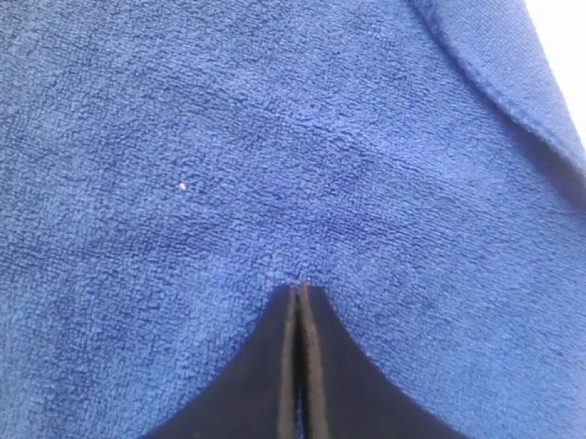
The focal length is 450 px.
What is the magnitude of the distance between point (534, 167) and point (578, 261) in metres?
0.03

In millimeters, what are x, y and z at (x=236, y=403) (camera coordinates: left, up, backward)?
(8, -30, -68)

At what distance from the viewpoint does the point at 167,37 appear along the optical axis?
13.9cm

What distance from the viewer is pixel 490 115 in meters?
0.15

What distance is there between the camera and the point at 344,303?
130mm

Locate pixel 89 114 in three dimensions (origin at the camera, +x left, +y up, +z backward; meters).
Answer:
(0.058, 0.024, -0.130)

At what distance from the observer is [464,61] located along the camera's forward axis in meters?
0.15

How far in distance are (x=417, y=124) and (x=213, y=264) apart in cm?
7.8

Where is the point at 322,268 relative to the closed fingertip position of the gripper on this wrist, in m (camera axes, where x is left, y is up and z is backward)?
(-0.007, 0.012, -0.011)

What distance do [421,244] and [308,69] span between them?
66 mm

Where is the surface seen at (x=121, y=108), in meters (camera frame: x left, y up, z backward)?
(0.050, 0.027, -0.132)

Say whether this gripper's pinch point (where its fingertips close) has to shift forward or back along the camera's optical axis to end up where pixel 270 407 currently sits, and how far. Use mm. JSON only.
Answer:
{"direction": "back", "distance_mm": 53}

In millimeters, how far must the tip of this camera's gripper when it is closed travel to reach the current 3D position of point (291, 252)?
20

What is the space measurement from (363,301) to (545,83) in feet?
0.32

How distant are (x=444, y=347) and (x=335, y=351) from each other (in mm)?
64

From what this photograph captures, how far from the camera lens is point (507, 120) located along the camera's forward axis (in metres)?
0.15

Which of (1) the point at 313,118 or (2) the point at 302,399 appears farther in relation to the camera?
(1) the point at 313,118

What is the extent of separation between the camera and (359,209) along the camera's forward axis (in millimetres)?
136

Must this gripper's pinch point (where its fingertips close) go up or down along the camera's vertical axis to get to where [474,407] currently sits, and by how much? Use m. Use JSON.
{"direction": "down", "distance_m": 0.028}

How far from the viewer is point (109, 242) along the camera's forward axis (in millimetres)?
123

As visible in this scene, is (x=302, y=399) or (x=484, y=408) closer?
(x=302, y=399)

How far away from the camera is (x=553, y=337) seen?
138 millimetres

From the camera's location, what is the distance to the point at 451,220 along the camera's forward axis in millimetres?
141

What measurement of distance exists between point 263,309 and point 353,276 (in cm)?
2.8
